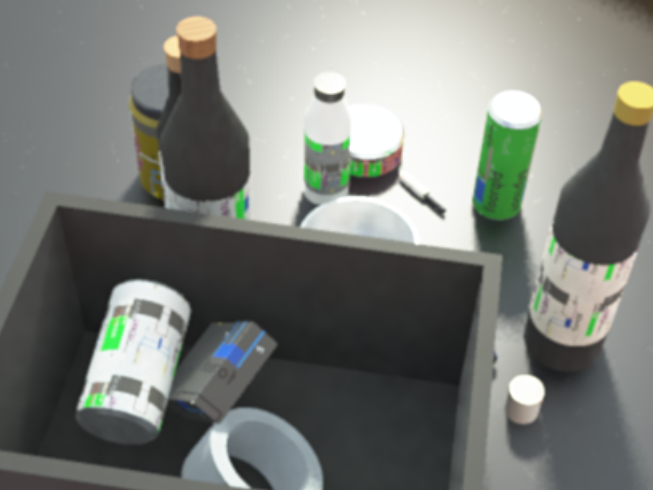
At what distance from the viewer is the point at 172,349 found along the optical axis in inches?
35.78

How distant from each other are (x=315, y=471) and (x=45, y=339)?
0.252 m

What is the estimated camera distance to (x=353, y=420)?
0.987 metres

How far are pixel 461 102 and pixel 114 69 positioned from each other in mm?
403

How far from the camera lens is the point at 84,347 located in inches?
40.71

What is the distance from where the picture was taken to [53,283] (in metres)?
0.941

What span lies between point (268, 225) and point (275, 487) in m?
0.218

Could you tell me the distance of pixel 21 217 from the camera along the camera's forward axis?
3.764ft

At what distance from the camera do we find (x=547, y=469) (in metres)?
0.960

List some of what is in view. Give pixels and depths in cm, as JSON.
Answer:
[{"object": "bottle", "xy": [328, 142], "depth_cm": 110.6}, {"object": "cap", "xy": [523, 399], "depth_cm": 97.2}, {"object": "can", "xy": [506, 155], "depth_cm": 109.3}]

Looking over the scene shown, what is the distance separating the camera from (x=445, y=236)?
1.146m

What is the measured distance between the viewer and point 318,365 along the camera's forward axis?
40.43 inches

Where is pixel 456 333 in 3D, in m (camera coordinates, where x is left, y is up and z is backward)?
(-0.113, -0.077, -0.961)

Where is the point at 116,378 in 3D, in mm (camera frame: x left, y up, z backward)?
(164, -104, -872)
